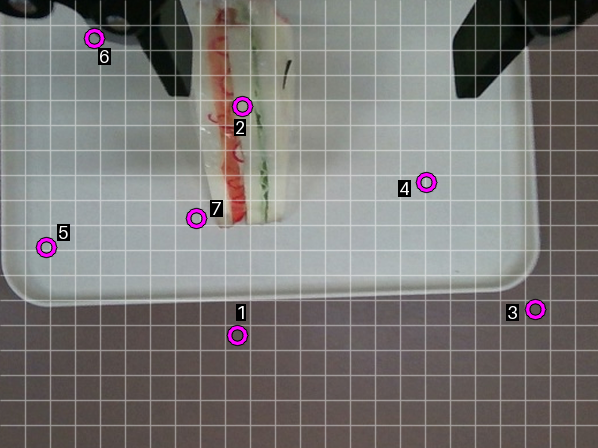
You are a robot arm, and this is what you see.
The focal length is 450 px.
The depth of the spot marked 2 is 26.2 centimeters.
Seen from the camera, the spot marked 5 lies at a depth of 31.6 centimeters.
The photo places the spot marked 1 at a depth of 31.8 centimeters.
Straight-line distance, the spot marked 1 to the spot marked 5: 15.2 centimeters.
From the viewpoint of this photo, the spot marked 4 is 32.6 centimeters away.
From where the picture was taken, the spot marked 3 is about 32.6 centimeters away.
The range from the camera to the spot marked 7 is 32.1 centimeters.
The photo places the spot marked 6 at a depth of 32.5 centimeters.
